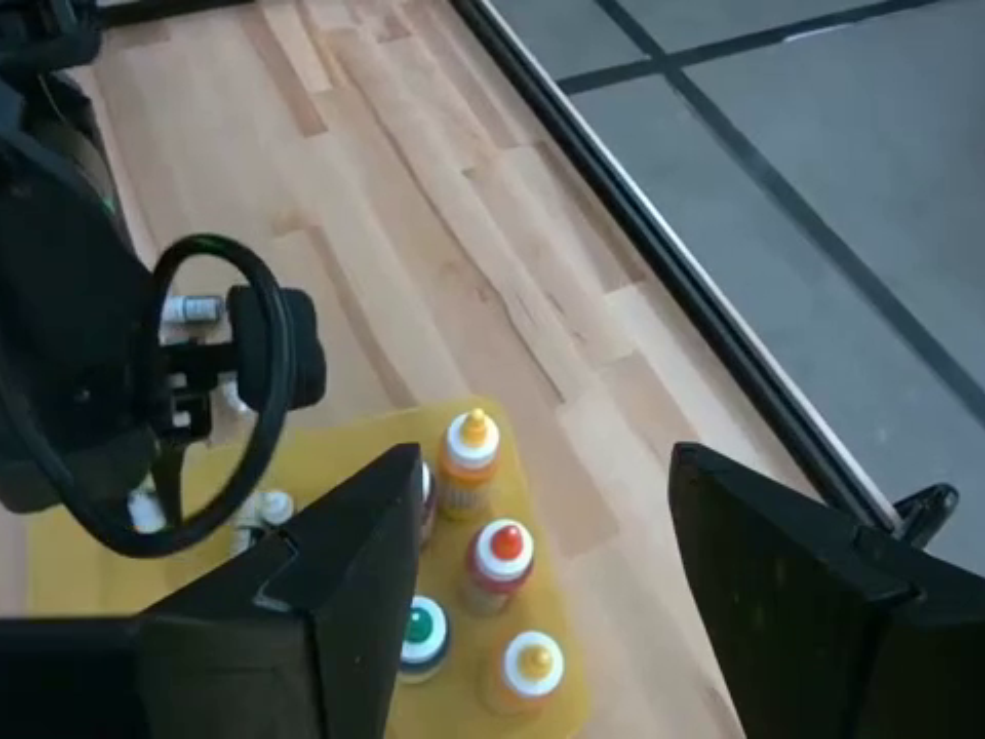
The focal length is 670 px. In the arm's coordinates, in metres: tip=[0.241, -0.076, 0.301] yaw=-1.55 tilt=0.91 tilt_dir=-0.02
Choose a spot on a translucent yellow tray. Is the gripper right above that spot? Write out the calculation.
Translucent yellow tray: pixel (87, 581)
Where the gripper would land: (481, 689)
Error right in the image ≈ -0.229 m
Error up in the image ≈ 0.051 m
Image right, in the arm's axes = (cos(yaw), sin(yaw)) = (cos(-1.55), sin(-1.55)) = (0.021, -1.000)
Image up, in the arm's axes = (-sin(yaw), cos(yaw)) = (1.000, 0.021)
Move = error right * image right + error up * image up = -0.229 * (0.021, -1.000) + 0.051 * (1.000, 0.021) = (0.046, 0.230) m
New position = tip + move = (0.241, -0.076) + (0.046, 0.230) = (0.287, 0.154) m
Distance to move = sqrt(0.046^2 + 0.230^2) = 0.235 m
Lined up (within 0.02 m)? 0.235 >= 0.02, so no
